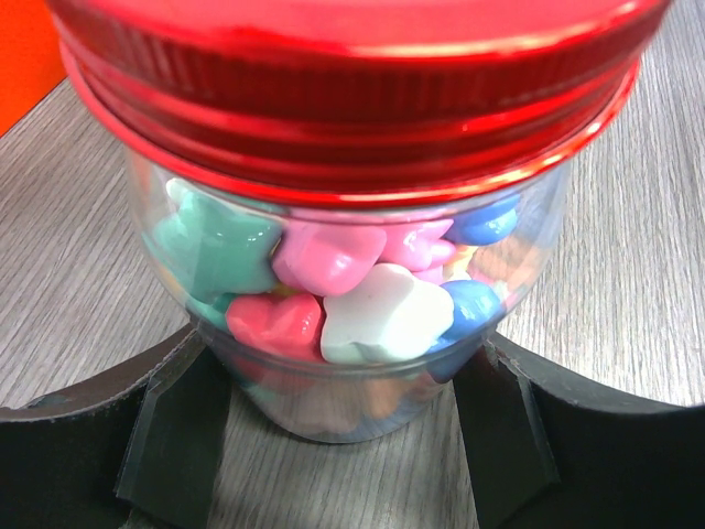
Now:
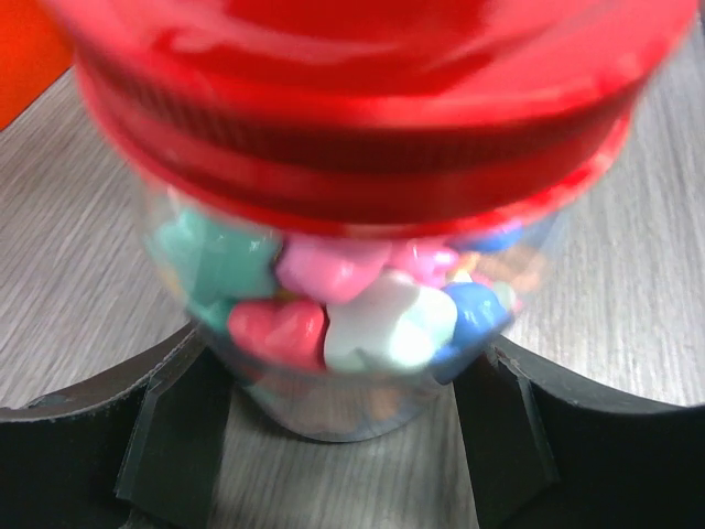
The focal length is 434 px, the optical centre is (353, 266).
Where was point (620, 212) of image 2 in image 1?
[629, 212]
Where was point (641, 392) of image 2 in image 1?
[646, 394]
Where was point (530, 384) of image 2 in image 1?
on the gripper
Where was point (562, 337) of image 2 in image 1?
[567, 337]
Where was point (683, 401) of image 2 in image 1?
[688, 403]
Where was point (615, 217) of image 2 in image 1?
[624, 218]
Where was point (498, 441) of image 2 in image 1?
on the gripper
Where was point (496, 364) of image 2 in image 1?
on the gripper
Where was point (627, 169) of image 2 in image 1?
[637, 169]
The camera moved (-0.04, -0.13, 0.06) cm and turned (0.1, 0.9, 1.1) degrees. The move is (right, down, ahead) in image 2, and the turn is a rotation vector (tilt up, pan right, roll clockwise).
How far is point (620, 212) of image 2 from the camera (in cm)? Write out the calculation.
Same point in image 1: (629, 212)
Lens distortion: small
Corrected for the turn = (629, 212) rotated by (-0.1, -0.9, -1.1) degrees = (618, 208)
Shift in y = 208 - 212 = -4 px, too small to triangulate
Depth by eye ≈ 19.5 cm
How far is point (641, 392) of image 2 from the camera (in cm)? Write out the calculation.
Same point in image 1: (646, 394)
Lens distortion: small
Corrected for the turn = (646, 394) rotated by (-0.1, -0.9, -1.1) degrees = (639, 388)
Shift in y = 388 - 392 = -4 px, too small to triangulate
Depth by eye ≈ 15.3 cm
